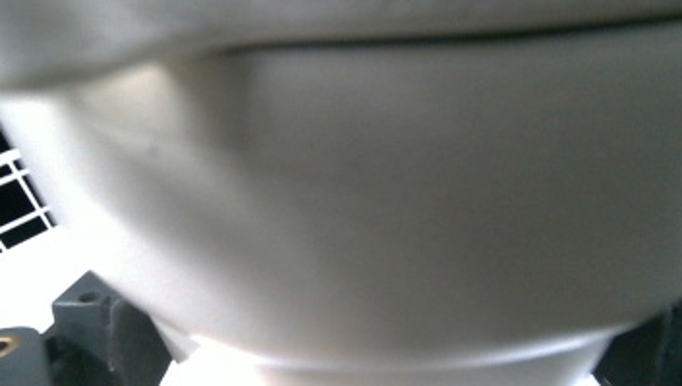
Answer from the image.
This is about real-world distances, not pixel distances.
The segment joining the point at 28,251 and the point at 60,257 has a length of 0.023m.
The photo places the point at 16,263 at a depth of 0.222m.
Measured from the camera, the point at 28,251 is 0.228m away.
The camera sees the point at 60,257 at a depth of 0.224m.
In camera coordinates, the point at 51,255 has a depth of 0.225m.
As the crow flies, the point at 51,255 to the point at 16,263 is 0.018m.
